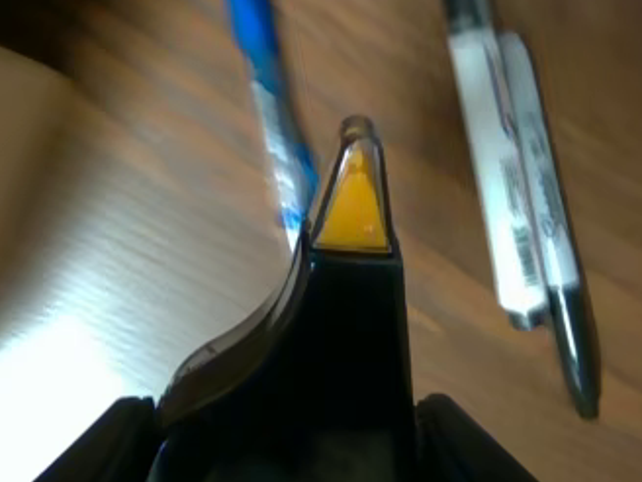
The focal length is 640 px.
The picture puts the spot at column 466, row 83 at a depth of 0.210 m.
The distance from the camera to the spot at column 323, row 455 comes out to 0.075 m.
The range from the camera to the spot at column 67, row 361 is 0.230 m.
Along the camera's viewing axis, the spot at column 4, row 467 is 0.235 m out.
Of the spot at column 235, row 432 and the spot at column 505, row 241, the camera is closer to the spot at column 235, row 432.
